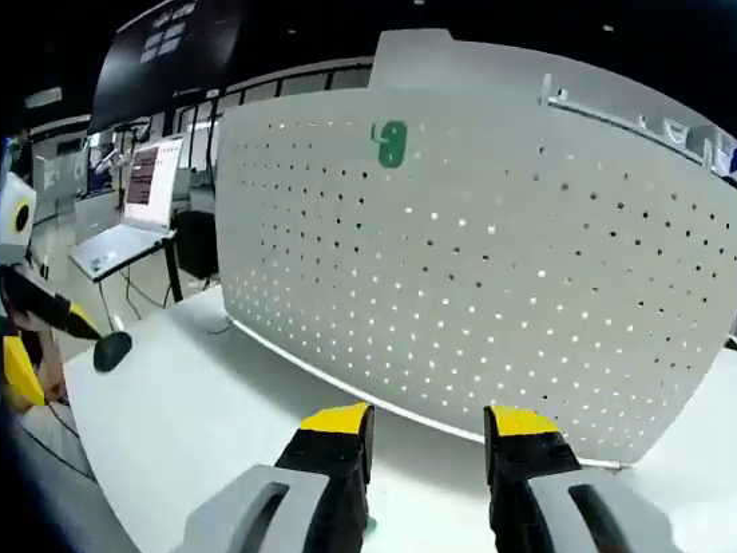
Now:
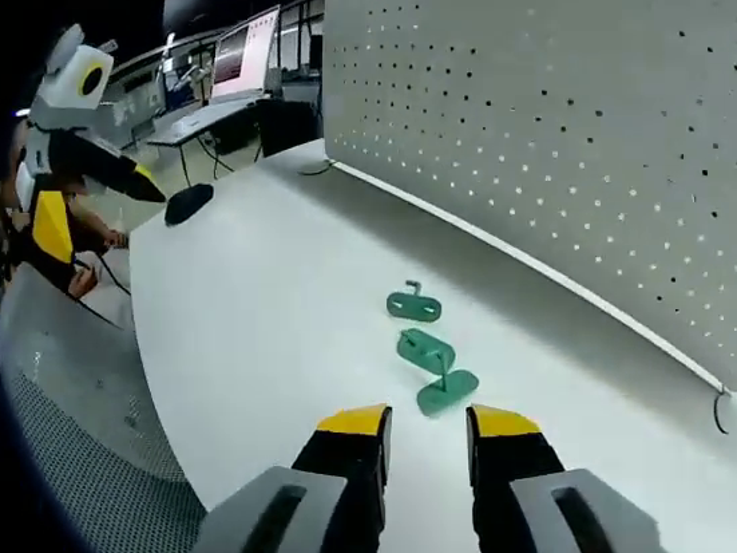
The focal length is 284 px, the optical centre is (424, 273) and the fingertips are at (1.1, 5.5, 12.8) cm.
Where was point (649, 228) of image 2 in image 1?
[545, 349]
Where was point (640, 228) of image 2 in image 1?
[536, 351]
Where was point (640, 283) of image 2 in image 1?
[543, 396]
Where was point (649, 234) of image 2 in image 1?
[546, 355]
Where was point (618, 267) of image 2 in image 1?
[520, 387]
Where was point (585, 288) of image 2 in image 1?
[471, 432]
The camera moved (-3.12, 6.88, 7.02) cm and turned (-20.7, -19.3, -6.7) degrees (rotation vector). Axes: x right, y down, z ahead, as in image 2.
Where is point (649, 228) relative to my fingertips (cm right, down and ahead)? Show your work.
In image 1: (545, 349)
Lens distortion: too large to triangulate
Depth ≈ 18.8 cm
Right of the camera ≈ 19.6 cm
Down from the camera ≈ -4.0 cm
From the fingertips = (right, down, depth) − fingertips = (19.6, -4.0, 18.8) − (1.1, 5.5, 12.8) = (18.5, -9.5, 6.0) cm
Between the fingers? no
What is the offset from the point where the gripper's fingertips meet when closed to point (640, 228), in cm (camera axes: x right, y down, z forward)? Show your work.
In image 1: (536, 351)
Lens distortion: too large to triangulate
Depth ≈ 19.5 cm
Right of the camera ≈ 19.0 cm
Down from the camera ≈ -4.0 cm
From the fingertips = (right, down, depth) − fingertips = (19.0, -4.0, 19.5) − (1.1, 5.5, 12.8) = (17.9, -9.5, 6.7) cm
Between the fingers? no
